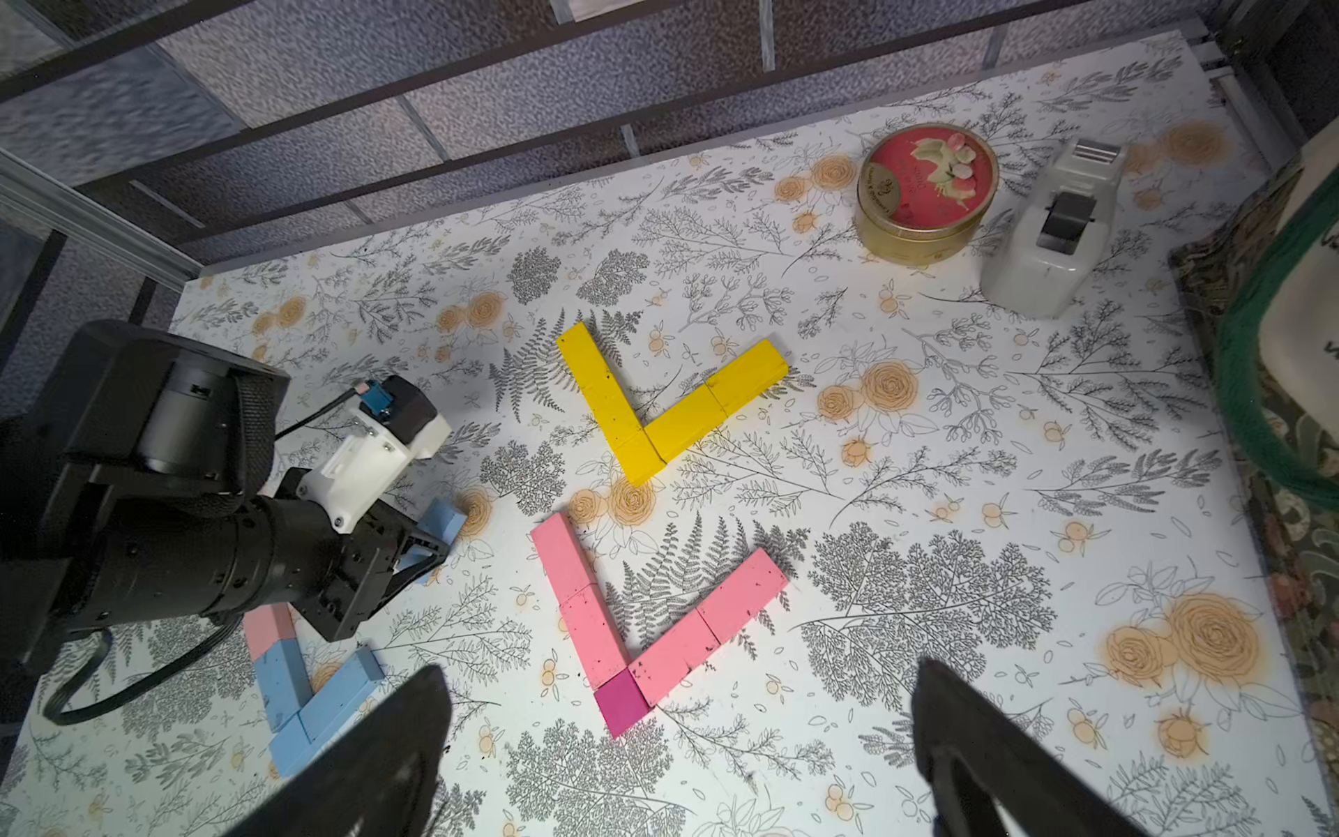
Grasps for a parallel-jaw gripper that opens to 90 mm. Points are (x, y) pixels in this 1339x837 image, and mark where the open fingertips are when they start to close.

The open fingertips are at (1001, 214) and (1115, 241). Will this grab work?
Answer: Yes

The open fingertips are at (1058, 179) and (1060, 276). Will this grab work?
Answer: No

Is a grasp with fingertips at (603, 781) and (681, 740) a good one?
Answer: No

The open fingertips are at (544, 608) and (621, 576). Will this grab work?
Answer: Yes

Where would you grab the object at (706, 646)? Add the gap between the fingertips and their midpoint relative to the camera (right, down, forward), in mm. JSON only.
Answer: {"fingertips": [[563, 654], [633, 614]], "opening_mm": 59, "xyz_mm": [-58, 147, 349]}

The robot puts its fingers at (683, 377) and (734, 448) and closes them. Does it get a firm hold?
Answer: Yes

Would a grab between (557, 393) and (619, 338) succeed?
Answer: No

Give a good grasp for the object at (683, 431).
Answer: [[581, 413], [632, 383]]

